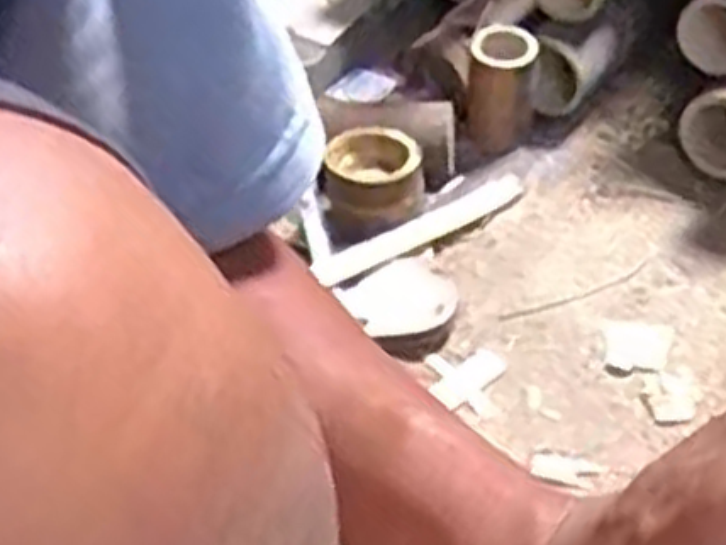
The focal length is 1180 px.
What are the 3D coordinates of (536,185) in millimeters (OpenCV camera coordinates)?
(145, -72, 984)

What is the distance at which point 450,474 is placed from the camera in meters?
0.293

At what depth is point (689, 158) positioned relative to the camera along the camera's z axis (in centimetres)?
99.2

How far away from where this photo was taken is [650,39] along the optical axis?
3.328 ft

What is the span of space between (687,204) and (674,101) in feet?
0.343

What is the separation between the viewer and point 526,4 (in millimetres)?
1026

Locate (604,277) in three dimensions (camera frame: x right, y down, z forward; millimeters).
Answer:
(187, 4, 904)

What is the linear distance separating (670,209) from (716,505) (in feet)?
2.546

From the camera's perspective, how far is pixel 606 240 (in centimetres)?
93.4

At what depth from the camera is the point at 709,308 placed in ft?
2.892

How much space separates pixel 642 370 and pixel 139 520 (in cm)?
71.9

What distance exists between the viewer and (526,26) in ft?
3.348

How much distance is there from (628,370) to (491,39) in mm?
324

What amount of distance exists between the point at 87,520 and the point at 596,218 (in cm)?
84.9

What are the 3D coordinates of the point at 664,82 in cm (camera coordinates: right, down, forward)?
(25.9, -16.3, 101.4)

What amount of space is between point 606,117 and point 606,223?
12.3cm

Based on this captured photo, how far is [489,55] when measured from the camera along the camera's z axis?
3.248ft

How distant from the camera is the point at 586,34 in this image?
98.4 centimetres
